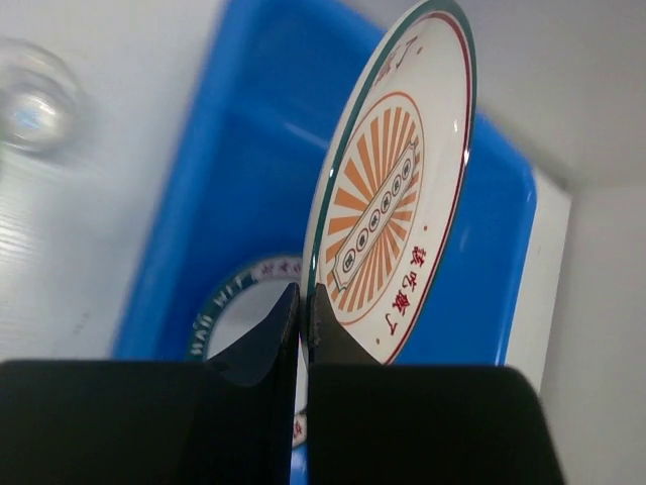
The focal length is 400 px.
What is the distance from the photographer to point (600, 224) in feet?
2.511

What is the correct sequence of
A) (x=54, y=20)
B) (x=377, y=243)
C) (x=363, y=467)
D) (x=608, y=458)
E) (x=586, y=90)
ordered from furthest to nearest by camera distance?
(x=608, y=458) → (x=586, y=90) → (x=54, y=20) → (x=377, y=243) → (x=363, y=467)

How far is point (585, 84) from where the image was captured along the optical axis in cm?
48.8

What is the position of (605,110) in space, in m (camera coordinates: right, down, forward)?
(0.382, -0.183, 0.531)

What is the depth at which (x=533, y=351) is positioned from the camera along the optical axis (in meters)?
0.737

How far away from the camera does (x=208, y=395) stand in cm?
3.6

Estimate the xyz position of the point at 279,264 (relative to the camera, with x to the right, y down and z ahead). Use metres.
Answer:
(-0.043, 0.017, 0.387)

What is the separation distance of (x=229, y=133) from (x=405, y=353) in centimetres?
32.8

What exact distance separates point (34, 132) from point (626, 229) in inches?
35.26

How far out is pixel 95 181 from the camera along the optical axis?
0.325 metres

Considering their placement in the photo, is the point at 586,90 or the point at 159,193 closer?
the point at 159,193

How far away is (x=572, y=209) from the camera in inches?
31.93

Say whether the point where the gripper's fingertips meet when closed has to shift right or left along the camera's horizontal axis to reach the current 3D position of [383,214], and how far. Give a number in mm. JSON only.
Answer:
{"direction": "right", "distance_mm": 38}

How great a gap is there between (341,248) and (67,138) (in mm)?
265

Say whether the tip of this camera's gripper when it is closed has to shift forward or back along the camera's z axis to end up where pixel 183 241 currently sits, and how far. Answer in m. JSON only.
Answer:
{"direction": "forward", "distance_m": 0.077}

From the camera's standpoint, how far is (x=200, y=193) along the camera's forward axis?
9.16 inches

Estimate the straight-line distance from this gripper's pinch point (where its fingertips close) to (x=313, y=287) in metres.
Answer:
0.016

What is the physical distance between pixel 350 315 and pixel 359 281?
0.019 m

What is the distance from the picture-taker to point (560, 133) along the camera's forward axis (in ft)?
2.005

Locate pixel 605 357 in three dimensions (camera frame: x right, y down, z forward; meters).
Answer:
(0.507, 0.199, 0.705)

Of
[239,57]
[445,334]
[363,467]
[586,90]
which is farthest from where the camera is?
[586,90]

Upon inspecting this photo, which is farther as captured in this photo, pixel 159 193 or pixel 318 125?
pixel 318 125

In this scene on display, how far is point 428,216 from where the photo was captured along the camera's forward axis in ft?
0.831

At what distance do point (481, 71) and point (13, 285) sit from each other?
552 mm

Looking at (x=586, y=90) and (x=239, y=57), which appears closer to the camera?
(x=239, y=57)

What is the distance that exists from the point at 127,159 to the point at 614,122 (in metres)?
0.623

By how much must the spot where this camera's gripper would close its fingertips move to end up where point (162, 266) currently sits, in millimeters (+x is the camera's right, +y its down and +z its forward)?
(-83, -6, 69)
